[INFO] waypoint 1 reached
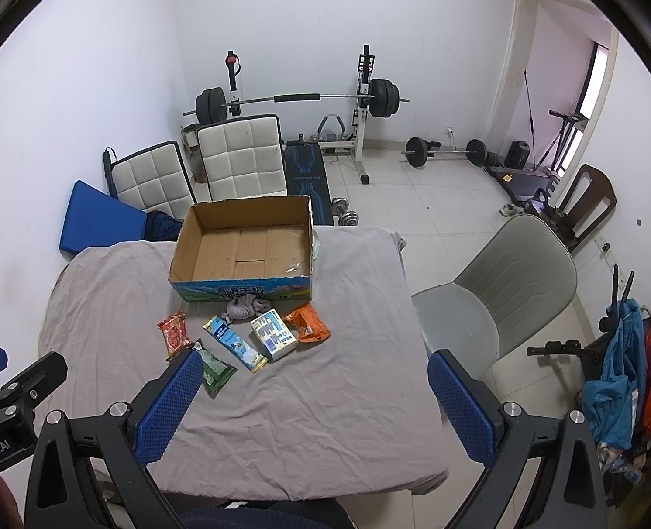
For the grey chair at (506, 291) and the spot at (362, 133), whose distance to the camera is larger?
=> spot at (362, 133)
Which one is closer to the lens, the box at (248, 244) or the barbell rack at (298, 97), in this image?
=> box
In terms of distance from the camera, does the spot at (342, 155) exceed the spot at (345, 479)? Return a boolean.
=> True
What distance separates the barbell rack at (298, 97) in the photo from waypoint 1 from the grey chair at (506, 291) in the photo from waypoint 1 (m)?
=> 1.79
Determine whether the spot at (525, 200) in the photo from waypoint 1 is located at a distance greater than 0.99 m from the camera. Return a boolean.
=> True
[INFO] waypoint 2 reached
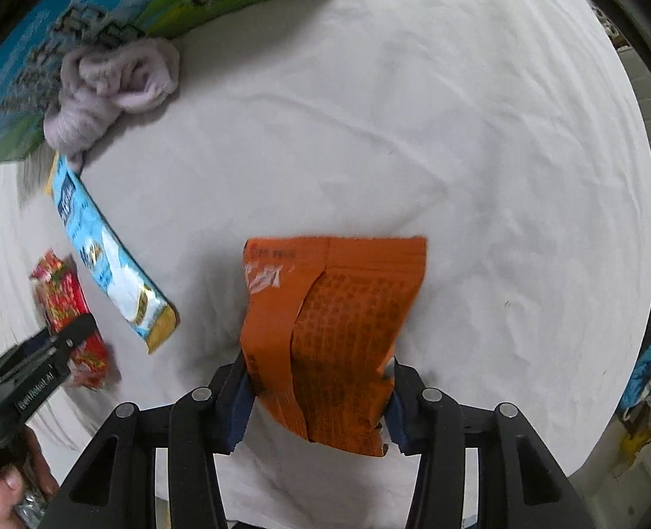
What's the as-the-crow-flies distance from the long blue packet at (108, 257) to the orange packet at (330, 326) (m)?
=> 0.12
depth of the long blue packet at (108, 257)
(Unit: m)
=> 0.11
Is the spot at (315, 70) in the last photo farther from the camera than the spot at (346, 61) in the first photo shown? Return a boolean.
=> False
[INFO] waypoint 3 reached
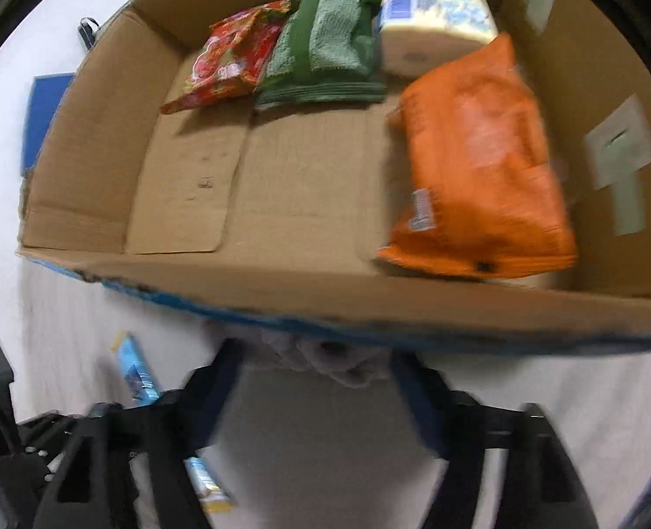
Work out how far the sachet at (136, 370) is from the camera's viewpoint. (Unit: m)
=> 0.17
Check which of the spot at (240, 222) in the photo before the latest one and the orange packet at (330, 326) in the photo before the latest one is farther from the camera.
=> spot at (240, 222) in the photo before the latest one
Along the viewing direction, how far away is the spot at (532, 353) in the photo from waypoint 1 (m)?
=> 1.21
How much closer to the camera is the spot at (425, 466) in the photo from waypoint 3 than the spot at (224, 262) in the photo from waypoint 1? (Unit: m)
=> 0.58
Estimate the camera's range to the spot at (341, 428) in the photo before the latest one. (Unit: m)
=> 0.09
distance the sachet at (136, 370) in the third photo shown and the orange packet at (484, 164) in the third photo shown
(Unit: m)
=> 0.26
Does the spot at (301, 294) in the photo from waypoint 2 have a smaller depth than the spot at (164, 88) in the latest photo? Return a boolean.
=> True
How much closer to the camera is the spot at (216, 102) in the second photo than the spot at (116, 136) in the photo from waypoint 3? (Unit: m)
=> 0.08
